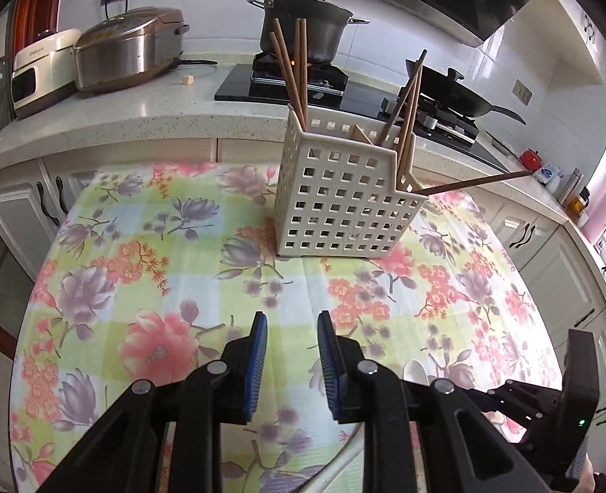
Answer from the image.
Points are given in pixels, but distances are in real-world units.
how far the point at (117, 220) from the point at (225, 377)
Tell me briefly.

Best guess: 302 mm.

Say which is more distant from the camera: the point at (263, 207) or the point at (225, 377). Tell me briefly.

It would be the point at (263, 207).

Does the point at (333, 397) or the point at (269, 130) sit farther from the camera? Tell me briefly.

It's the point at (269, 130).

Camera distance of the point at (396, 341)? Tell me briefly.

The point at (396, 341) sits about 242 mm away.

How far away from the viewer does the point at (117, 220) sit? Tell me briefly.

267 mm, roughly.

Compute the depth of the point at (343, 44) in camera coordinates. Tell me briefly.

690 mm.

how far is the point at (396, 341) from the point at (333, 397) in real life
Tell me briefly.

Approximately 200 mm.

